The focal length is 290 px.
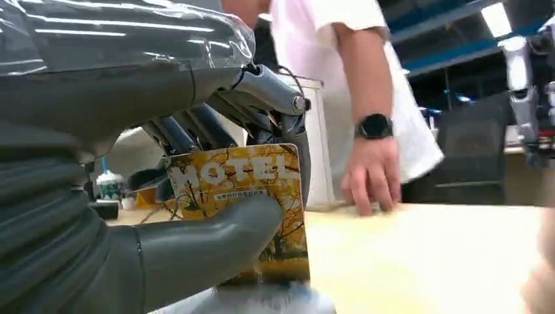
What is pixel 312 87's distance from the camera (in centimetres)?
52.3

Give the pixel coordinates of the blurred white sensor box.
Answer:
[262, 302]

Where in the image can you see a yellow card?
[281, 197]
